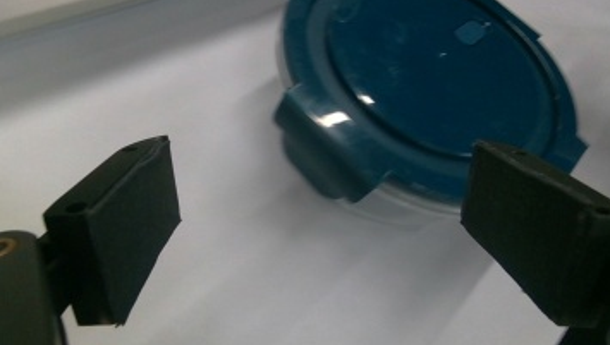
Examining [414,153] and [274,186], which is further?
[274,186]

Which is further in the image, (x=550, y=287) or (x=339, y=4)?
(x=339, y=4)

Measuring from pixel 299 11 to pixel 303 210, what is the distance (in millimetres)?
98

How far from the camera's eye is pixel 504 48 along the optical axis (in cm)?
19.0

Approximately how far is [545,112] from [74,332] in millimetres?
227

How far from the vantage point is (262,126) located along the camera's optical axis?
8.50 inches

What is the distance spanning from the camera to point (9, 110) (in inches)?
7.05

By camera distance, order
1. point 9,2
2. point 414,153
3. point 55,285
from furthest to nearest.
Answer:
point 9,2
point 414,153
point 55,285

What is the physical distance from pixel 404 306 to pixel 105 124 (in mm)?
178

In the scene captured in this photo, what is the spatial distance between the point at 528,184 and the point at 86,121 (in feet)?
0.639

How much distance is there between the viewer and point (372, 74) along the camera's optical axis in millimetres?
156

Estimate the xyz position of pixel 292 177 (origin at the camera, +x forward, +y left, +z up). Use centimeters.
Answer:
(20.5, 0.7, -0.3)

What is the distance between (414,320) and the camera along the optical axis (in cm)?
18.6

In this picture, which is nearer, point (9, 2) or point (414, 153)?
point (414, 153)

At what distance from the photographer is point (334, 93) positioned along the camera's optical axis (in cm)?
14.8

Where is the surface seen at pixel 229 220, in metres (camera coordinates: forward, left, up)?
(0.184, 0.038, -0.024)

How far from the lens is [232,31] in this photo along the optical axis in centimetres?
24.4

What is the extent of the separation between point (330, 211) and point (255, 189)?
42mm

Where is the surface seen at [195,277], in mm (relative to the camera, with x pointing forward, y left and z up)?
(167, 50, -47)

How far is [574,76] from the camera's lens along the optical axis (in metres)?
0.329

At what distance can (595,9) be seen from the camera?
0.402 m

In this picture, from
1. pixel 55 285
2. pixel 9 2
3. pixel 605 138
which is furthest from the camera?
pixel 605 138

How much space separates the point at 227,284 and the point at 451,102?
0.419 ft
